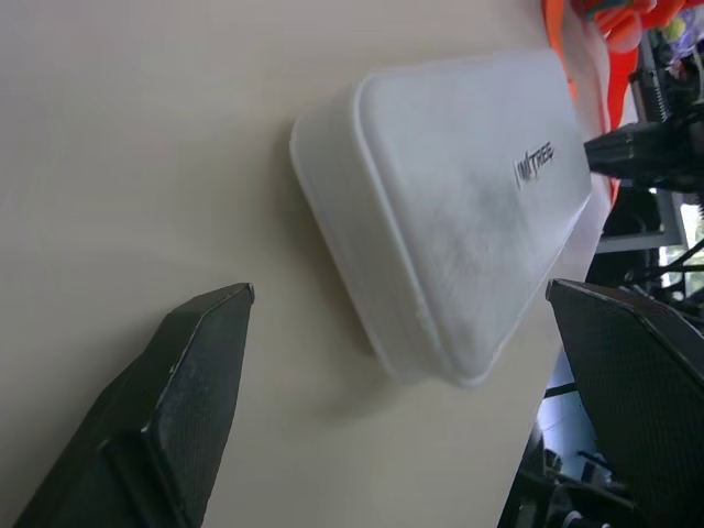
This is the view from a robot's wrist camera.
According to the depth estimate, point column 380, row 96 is 9.5 centimeters from the camera.
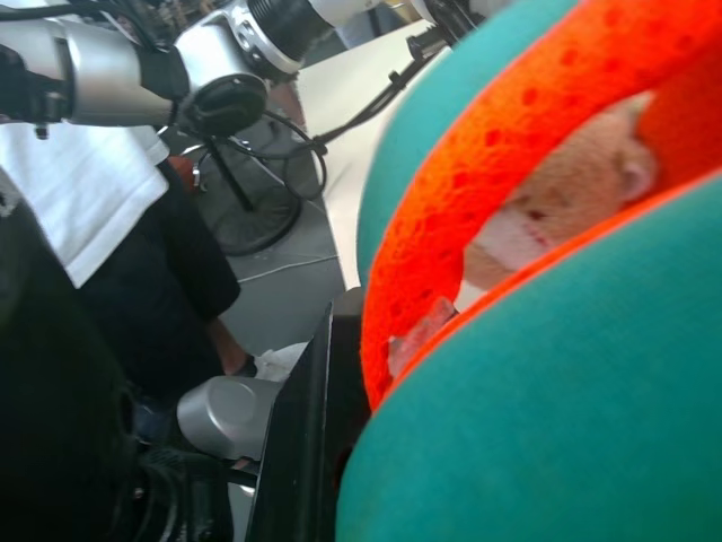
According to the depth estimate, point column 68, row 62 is 27.1 centimeters from the camera.
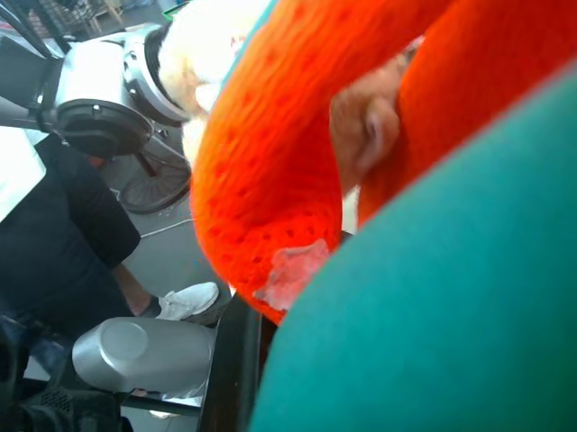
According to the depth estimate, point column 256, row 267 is 6.4 centimeters from the camera.
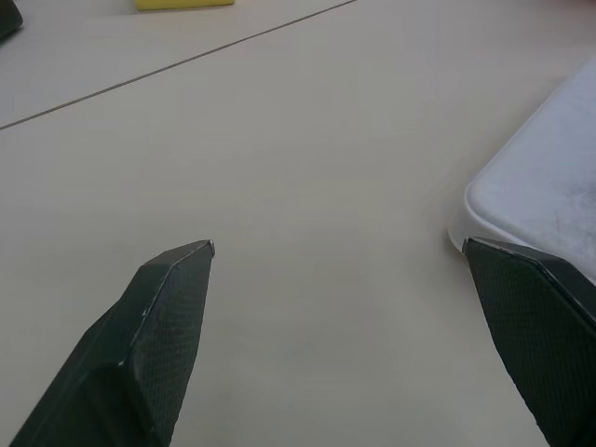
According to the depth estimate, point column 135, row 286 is 6.8 centimeters from the camera.
